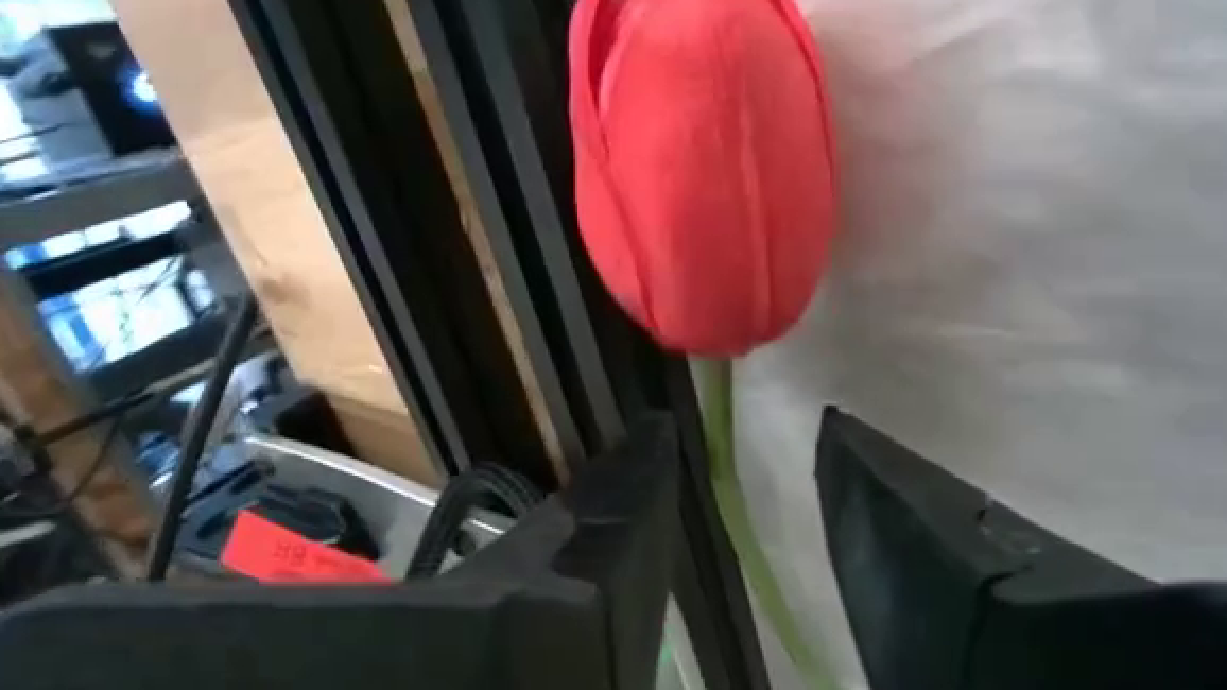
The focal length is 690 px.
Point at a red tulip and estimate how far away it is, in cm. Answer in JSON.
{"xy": [701, 113], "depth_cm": 7.5}
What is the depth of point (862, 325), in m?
0.106
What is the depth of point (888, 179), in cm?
9.4
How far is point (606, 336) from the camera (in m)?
0.120
